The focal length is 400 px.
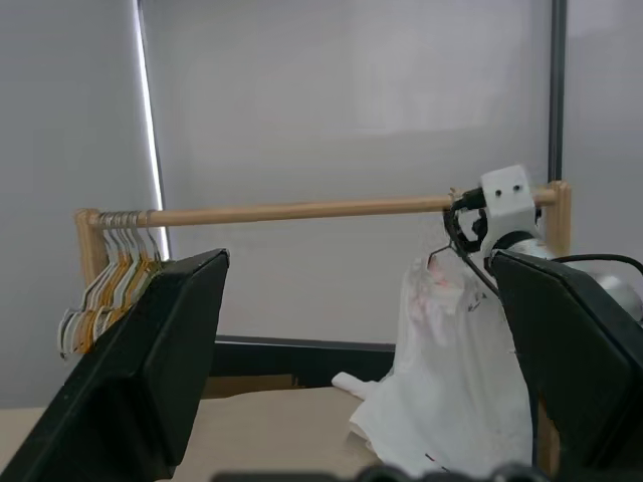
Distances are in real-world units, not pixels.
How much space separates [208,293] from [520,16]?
1242mm

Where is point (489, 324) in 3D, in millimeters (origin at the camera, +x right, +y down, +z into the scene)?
(221, 104, 511)

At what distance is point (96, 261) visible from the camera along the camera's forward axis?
2.105 ft

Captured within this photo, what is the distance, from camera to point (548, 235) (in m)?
0.534

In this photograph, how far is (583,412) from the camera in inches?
2.75

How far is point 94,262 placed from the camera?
641 mm

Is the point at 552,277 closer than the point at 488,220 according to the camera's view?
Yes

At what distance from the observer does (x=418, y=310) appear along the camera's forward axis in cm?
57.4

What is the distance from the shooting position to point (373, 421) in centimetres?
55.3

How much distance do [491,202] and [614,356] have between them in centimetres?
35.0

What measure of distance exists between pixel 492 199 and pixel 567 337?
1.119 feet

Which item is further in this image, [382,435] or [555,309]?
[382,435]

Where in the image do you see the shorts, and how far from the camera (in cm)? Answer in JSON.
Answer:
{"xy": [446, 403], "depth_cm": 53.0}

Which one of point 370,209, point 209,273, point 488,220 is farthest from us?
point 370,209

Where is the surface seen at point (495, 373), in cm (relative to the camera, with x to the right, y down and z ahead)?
(22.7, 16.4, 50.4)

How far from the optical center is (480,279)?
469 mm

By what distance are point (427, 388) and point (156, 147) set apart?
1.108m

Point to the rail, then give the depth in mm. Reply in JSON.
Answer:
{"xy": [300, 212], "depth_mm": 667}

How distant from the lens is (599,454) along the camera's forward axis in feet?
0.217
